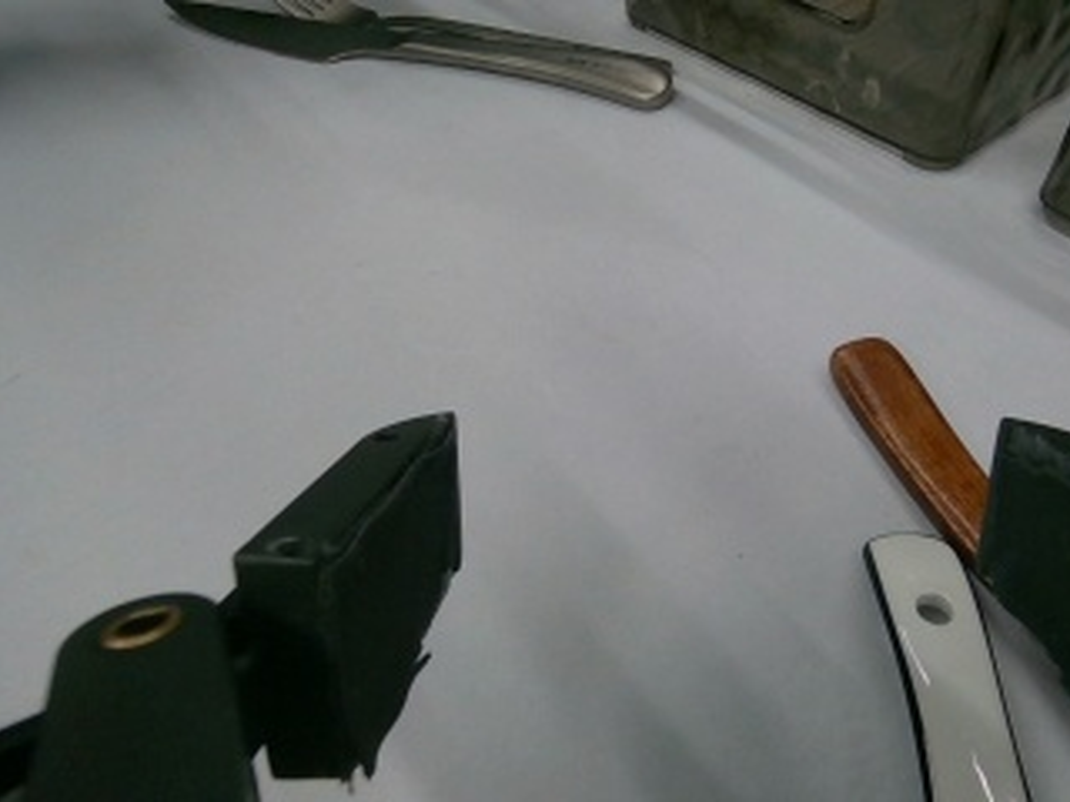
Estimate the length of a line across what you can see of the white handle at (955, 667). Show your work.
Actual size ≈ 1.4 cm
Edge pixels: (907, 680), (991, 658)
Apparent size = sqrt((991 - 907)^2 + (680 - 658)^2) = 87 px
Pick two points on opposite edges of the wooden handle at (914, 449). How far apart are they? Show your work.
Actual size ≈ 1.5 cm
Edge pixels: (890, 467), (947, 427)
Apparent size = sqrt((947 - 890)^2 + (467 - 427)^2) = 70 px
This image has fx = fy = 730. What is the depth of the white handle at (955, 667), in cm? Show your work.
Distance from the camera = focal length * actual size / apparent size = 730 * 1.4 / 87 = 11.7 cm
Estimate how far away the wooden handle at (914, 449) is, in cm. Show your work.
Distance from the camera = focal length * actual size / apparent size = 730 * 1.5 / 70 = 15.6 cm
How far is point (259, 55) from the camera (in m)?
0.287
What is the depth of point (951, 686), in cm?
11.3
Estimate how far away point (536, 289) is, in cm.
19.2
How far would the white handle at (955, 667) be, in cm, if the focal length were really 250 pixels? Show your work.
Distance from the camera = focal length * actual size / apparent size = 250 * 1.4 / 87 = 4.0 cm
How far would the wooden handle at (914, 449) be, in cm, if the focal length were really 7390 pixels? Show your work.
Distance from the camera = focal length * actual size / apparent size = 7390 * 1.5 / 70 = 158.4 cm
